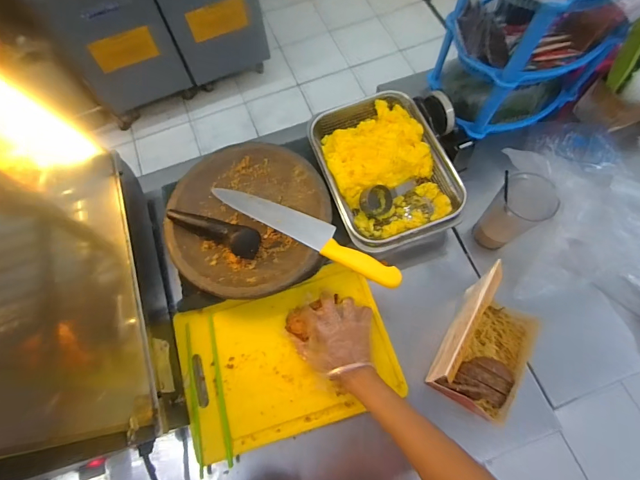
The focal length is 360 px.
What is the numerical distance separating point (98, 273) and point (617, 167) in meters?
0.92

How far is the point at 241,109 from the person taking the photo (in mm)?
1931

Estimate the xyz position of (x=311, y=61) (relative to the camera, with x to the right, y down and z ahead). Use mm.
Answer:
(-48, -1027, 2082)

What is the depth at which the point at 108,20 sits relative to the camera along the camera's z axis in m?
1.35

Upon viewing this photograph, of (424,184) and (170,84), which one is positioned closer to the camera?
(424,184)

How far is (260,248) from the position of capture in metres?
0.65

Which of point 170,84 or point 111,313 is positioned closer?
point 111,313

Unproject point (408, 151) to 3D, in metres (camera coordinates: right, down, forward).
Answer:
(0.166, -0.166, 0.690)

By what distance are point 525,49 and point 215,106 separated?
170.3cm

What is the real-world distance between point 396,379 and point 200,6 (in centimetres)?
160.1

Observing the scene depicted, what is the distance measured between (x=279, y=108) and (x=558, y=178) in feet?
5.19

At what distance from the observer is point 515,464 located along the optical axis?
1.29 meters

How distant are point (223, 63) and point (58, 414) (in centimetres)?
170.7

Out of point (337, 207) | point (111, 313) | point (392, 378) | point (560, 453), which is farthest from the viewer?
point (560, 453)

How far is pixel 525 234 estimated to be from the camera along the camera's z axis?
60.7cm

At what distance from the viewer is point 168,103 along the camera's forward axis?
1.97 m

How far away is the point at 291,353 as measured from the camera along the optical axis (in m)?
0.61

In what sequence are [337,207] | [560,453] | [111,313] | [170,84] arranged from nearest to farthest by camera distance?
[111,313]
[337,207]
[560,453]
[170,84]

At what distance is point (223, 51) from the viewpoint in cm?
169.5

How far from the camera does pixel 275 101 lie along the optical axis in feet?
6.41

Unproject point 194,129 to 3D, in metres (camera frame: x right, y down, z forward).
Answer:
(-0.669, -0.587, 1.914)

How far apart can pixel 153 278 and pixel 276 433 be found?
0.34 m

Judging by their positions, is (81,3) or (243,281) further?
(81,3)
